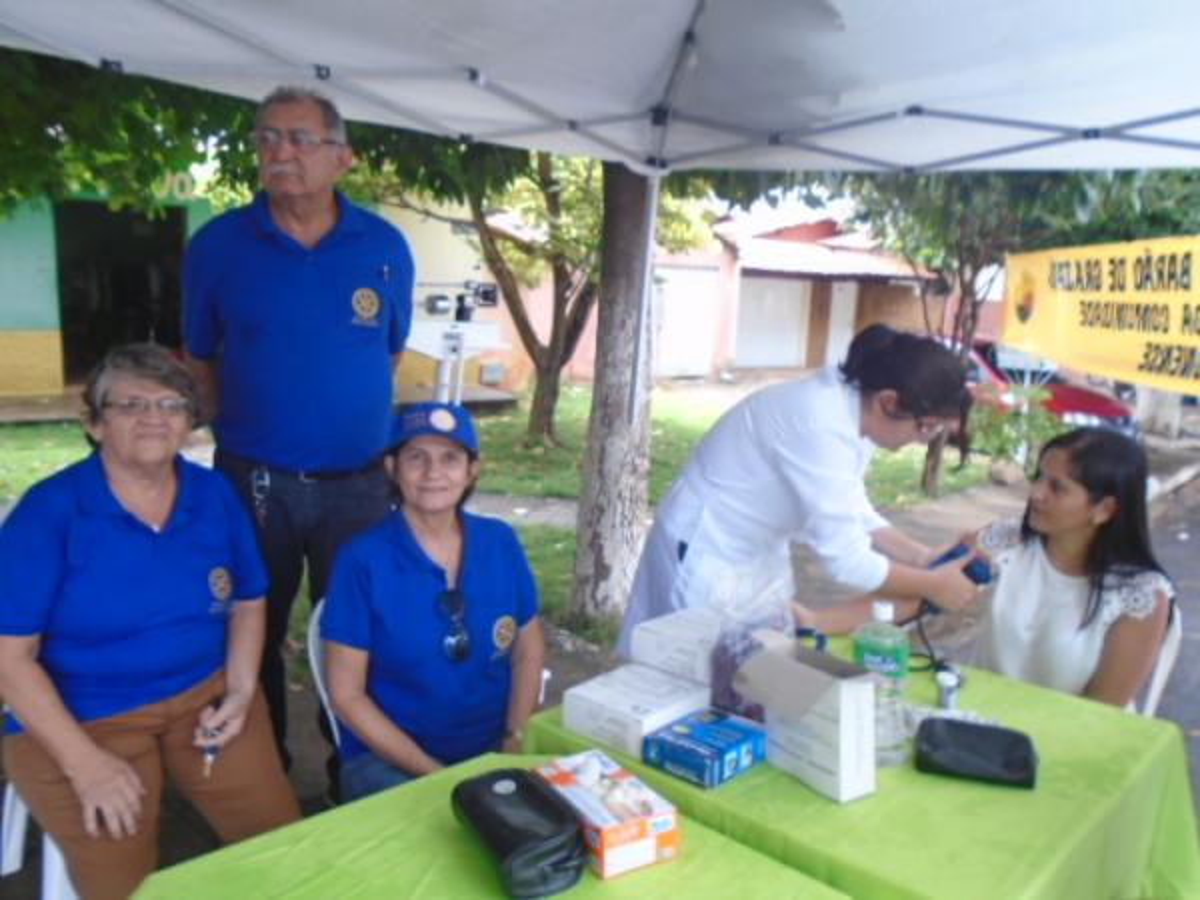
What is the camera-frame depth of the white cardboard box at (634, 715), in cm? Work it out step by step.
Edge pixels: (561, 718), (709, 692)
Real size across the view ≈ 27.8 cm
Size in pixels = √((709 - 561)² + (718 - 692)²) = 150 px
Focal length ≈ 950 px
Distance = focal length × real size / size in pixels = 950 × 27.8 / 150 = 176.1 cm
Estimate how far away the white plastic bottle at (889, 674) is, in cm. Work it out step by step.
Edge pixels: (881, 602), (881, 764)
Real size across the view ≈ 34.5 cm
Size in pixels = 764 - 602 = 162 px
Distance = focal length × real size / size in pixels = 950 × 34.5 / 162 = 202.3 cm
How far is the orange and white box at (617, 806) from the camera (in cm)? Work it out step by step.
Edge pixels: (582, 751), (648, 866)
Real size across the view ≈ 19.8 cm
Size in pixels = √((648 - 582)² + (866 - 751)²) = 133 px
Distance = focal length × real size / size in pixels = 950 × 19.8 / 133 = 141.4 cm
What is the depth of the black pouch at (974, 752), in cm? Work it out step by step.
Edge pixels: (914, 741), (1037, 762)
Real size across the view ≈ 22.9 cm
Size in pixels = √((1037 - 914)² + (762 - 741)²) = 125 px
Distance = focal length × real size / size in pixels = 950 × 22.9 / 125 = 174.0 cm
